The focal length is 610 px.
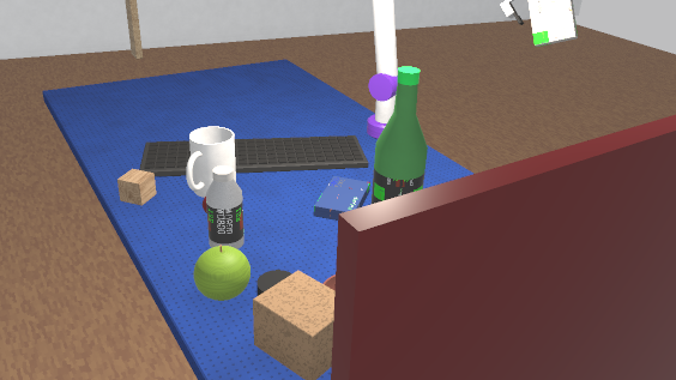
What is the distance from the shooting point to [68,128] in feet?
4.355

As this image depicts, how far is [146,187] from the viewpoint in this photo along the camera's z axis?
107.0cm

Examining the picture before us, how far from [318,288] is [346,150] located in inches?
20.70

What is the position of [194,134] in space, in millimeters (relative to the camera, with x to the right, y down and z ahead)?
(-252, -98, 1093)

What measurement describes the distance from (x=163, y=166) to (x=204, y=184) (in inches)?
4.89

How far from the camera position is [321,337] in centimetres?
71.2

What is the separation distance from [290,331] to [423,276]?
38.7 centimetres

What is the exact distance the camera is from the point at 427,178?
3.929 feet

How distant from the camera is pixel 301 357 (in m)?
0.725

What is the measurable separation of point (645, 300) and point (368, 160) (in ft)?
2.431

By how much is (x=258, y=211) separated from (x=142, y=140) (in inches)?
14.88

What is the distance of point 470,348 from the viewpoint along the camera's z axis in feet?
1.419

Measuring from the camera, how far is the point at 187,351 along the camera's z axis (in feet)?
2.574

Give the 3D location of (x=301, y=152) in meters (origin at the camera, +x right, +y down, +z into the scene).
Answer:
(-0.073, -0.075, 1.235)

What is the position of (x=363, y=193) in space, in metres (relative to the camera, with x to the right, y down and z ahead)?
(0.046, 0.006, 1.090)

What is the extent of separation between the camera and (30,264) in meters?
2.091

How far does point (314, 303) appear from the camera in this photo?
744mm
